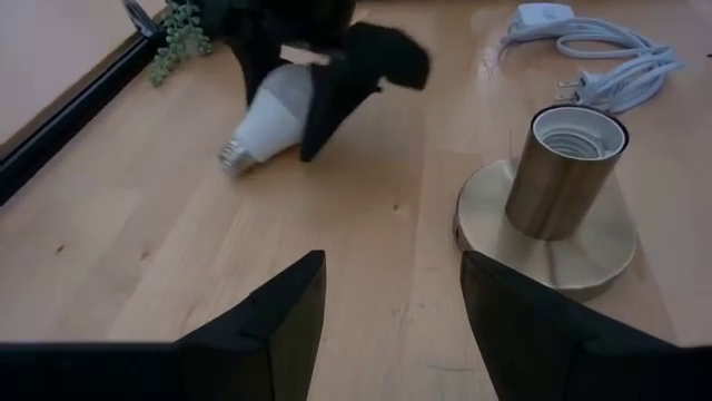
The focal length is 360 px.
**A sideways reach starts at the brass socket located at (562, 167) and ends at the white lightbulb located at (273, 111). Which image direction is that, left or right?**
left

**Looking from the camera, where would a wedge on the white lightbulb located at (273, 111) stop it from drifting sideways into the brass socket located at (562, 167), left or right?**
right

